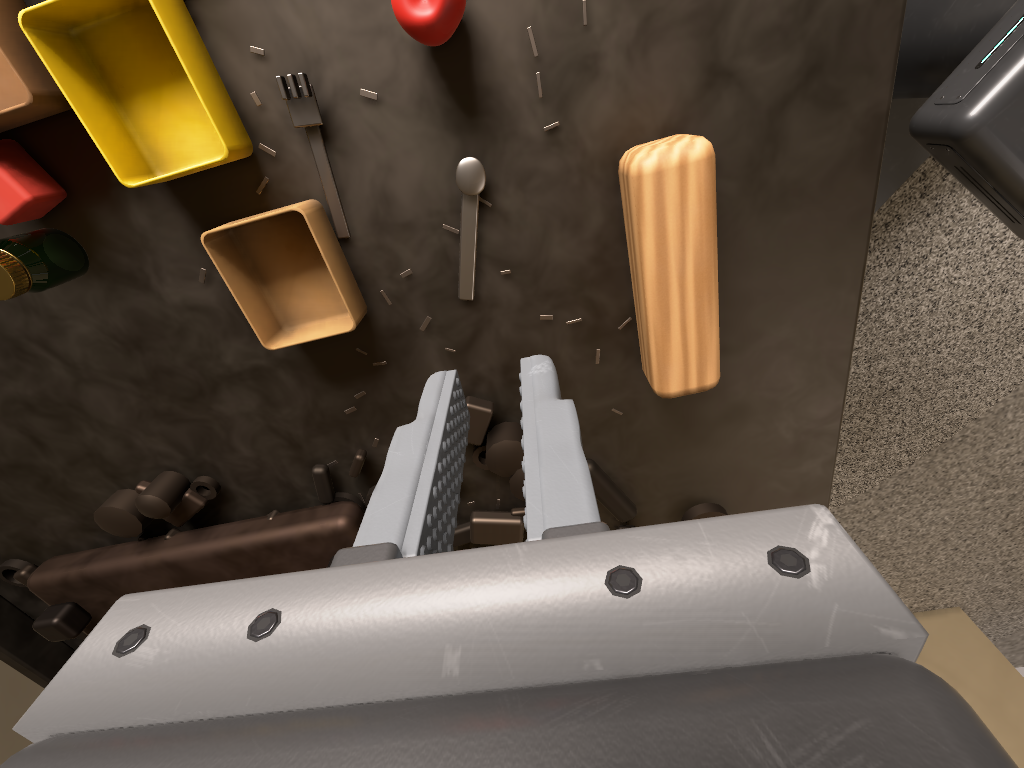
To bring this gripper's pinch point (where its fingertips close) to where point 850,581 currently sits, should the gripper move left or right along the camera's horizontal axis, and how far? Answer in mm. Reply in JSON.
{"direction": "right", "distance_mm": 46}

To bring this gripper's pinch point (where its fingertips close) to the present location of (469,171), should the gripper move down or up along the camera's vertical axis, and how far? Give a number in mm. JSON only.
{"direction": "up", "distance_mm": 207}

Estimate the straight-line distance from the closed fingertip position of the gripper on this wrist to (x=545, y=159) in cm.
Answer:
36.7

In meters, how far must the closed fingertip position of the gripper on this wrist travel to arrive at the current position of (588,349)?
0.412

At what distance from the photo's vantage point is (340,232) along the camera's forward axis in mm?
475

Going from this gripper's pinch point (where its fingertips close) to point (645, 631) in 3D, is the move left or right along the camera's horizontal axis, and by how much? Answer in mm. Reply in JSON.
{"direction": "right", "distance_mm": 22}

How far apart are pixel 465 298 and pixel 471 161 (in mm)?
141

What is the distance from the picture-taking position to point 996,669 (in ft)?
6.559

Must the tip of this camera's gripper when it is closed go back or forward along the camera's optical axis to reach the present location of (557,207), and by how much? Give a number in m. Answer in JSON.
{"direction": "forward", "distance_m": 0.313}

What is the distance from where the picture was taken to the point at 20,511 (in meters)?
0.691

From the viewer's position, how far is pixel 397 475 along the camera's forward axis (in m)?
0.107

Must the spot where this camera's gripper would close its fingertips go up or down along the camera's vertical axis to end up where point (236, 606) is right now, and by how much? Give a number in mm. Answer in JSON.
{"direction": "down", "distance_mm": 32}

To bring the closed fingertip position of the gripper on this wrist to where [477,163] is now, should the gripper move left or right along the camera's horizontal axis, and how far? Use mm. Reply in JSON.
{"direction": "left", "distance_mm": 27}

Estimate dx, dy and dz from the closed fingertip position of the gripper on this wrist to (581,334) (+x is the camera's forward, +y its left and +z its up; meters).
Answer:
(0.387, -0.089, 0.061)

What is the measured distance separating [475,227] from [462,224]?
14mm

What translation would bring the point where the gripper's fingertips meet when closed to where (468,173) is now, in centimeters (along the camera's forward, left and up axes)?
(28.3, 3.6, 20.5)

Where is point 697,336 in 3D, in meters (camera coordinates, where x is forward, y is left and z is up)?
(0.461, -0.189, 0.048)

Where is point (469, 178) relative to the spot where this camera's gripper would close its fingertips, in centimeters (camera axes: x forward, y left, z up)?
(28.6, 3.5, 20.1)

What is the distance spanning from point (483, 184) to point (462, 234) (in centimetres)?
5.5

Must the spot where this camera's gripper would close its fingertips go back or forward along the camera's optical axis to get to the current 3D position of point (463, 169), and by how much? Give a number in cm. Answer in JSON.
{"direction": "forward", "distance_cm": 28.2}
